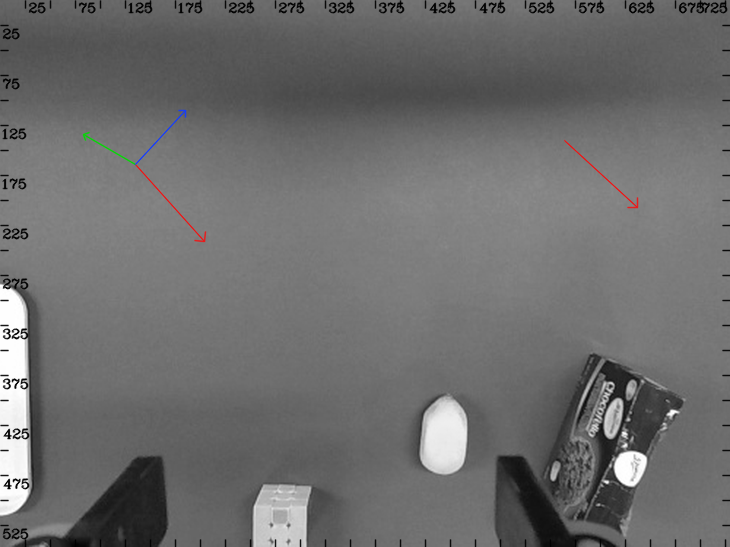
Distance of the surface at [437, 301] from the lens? about 60.2 cm
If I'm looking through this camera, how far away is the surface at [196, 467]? about 62.5 cm
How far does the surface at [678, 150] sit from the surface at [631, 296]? about 15.4 cm
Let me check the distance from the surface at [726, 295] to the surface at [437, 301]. about 29.3 cm
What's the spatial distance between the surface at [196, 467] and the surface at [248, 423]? about 7.5 cm
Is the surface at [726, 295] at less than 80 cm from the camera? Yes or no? yes
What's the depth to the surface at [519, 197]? about 59.2 cm
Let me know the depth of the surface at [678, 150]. about 58.7 cm
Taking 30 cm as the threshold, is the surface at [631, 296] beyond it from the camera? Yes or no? yes
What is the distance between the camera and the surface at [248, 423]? about 61.9 cm
